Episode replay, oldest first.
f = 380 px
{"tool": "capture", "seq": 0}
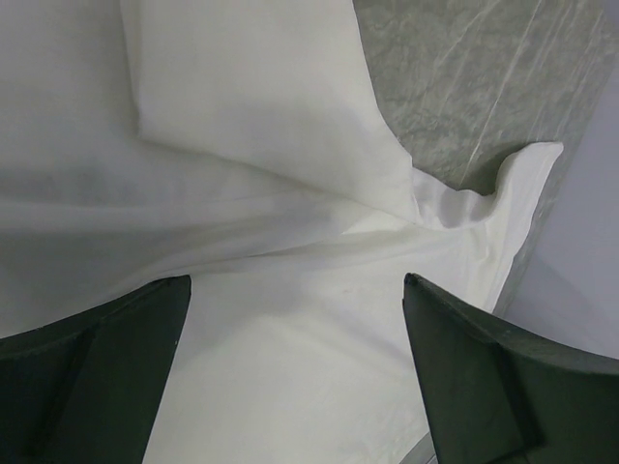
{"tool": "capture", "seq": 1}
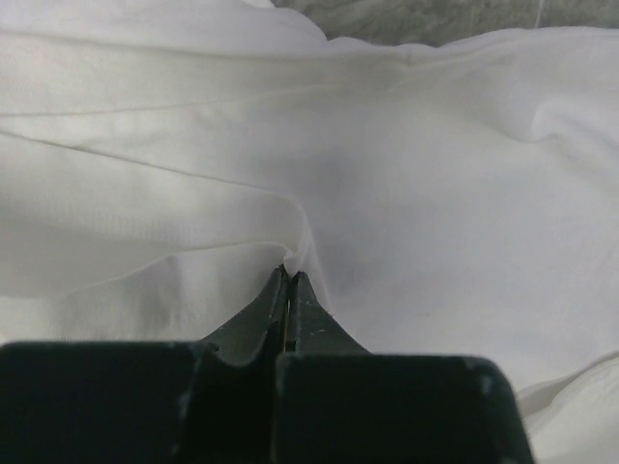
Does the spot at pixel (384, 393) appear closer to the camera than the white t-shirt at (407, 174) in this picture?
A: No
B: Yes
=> B
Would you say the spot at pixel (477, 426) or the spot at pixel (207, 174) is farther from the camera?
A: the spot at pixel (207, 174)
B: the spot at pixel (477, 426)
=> A
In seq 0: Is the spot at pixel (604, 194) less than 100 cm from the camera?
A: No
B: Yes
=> B
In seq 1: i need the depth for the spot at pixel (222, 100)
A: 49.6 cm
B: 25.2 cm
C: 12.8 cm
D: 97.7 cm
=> C
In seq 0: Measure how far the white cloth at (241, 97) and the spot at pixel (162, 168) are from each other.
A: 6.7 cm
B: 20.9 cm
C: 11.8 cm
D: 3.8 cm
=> D
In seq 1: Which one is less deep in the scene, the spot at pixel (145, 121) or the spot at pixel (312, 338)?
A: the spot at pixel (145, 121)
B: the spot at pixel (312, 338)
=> B
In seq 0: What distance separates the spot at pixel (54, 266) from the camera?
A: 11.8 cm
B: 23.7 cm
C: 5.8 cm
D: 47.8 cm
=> A
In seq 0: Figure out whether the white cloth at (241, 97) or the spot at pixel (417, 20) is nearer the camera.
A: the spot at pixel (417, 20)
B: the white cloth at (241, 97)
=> B
